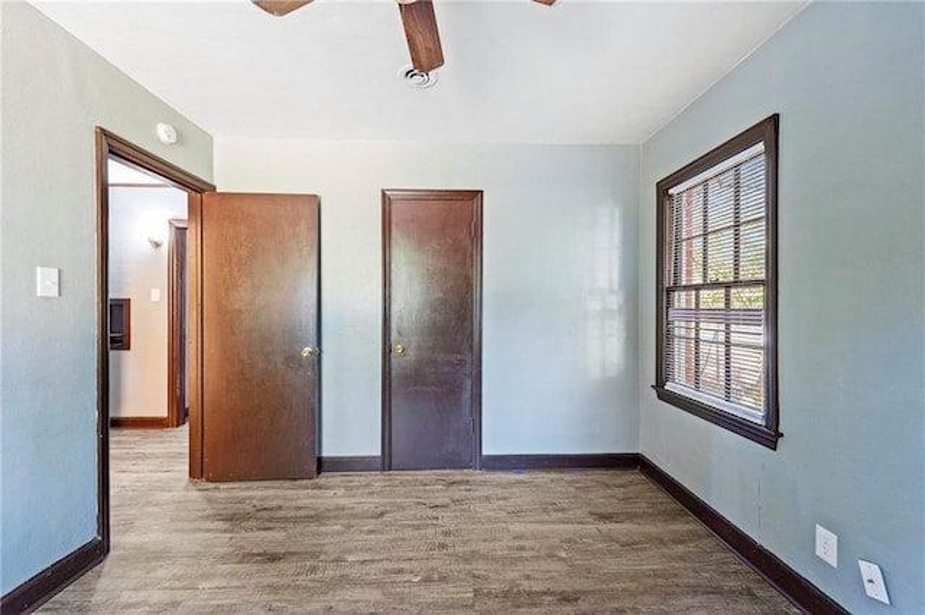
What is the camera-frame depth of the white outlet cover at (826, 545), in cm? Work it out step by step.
Edge pixels: (815, 524), (836, 568)
Physical size across the line of sight ≈ 18.8 cm
Size in pixels = √((836 - 815)² + (568 - 524)²) = 49 px
Focal length ≈ 410 px
Depth = focal length · physical size / size in pixels = 410 · 18.8 / 49 = 157.3 cm
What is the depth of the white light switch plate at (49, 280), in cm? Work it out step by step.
Edge pixels: (47, 267), (47, 297)
Physical size across the line of sight ≈ 13.0 cm
Size in pixels = 297 - 267 = 30 px
Depth = focal length · physical size / size in pixels = 410 · 13.0 / 30 = 177.7 cm
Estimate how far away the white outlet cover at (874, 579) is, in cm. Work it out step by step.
Edge pixels: (858, 560), (890, 604)
Physical size across the line of sight ≈ 18.8 cm
Size in pixels = √((890 - 858)² + (604 - 560)²) = 54 px
Depth = focal length · physical size / size in pixels = 410 · 18.8 / 54 = 142.7 cm
